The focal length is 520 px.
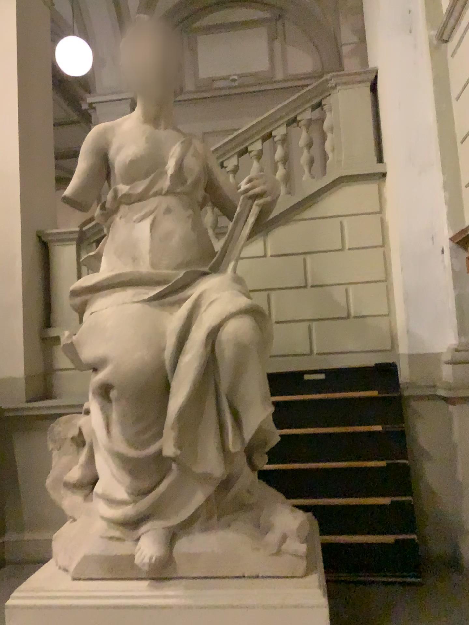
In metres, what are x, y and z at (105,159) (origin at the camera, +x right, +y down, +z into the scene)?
(-0.76, -0.87, 3.10)

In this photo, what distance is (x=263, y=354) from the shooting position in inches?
118

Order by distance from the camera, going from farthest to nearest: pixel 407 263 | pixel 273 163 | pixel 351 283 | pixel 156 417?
pixel 273 163 → pixel 351 283 → pixel 407 263 → pixel 156 417

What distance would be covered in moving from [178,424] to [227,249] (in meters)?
1.04

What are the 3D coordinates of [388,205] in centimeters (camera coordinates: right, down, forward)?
(129, -84, 433)

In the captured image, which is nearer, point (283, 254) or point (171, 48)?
point (171, 48)

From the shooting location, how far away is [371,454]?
3.87 metres

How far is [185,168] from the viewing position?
3.17 meters

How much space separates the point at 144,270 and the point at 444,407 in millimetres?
2574

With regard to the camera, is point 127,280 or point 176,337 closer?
point 176,337

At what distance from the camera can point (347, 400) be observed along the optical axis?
3.95 m

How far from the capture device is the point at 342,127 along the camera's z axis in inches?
185

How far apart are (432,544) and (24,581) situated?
2.88m

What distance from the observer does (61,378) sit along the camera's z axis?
188 inches

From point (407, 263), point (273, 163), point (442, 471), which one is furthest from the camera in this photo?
point (273, 163)

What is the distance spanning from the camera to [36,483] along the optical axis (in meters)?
4.37

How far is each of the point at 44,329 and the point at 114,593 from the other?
9.05 feet

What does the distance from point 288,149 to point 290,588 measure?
3.64 meters

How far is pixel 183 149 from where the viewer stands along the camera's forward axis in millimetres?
3201

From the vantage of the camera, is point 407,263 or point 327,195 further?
point 327,195

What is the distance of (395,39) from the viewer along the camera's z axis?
173 inches

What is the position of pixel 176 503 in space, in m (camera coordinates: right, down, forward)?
(-0.29, 0.98, 2.60)

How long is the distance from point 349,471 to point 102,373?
2.14 m
